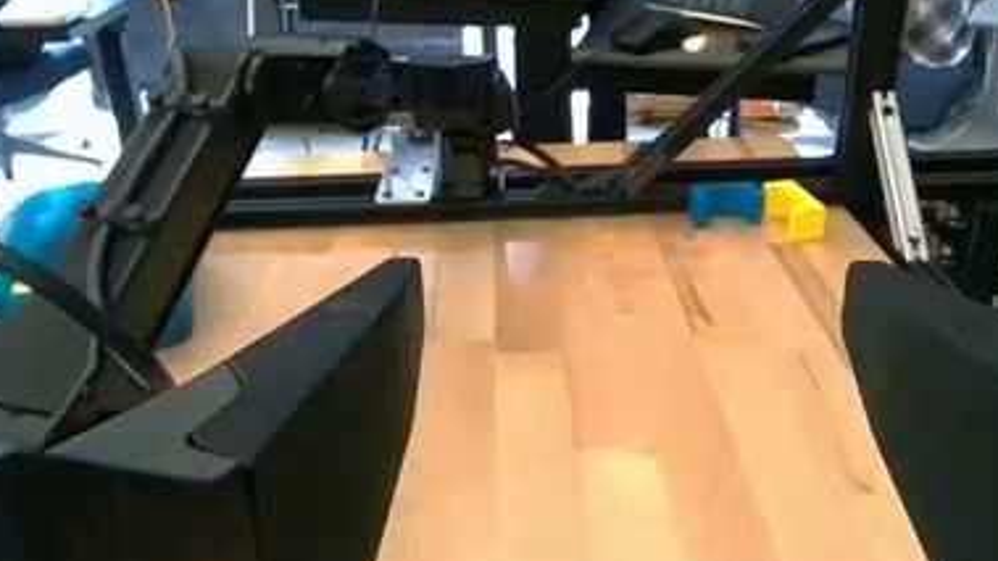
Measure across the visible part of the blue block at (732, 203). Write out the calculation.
Actual size ≈ 6.7 cm
Endpoints: (688, 205), (761, 202)
Size in pixels = √((761 − 688)² + (205 − 202)²) = 73 px
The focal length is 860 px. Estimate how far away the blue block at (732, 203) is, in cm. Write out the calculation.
Distance from the camera = focal length × actual size / size in pixels = 860 × 6.7 / 73 = 78.9 cm
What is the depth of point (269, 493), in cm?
6.3
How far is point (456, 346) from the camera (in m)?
0.60
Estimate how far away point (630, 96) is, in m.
1.07
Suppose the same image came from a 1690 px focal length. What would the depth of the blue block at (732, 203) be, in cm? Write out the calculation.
Distance from the camera = focal length × actual size / size in pixels = 1690 × 6.7 / 73 = 155.1 cm
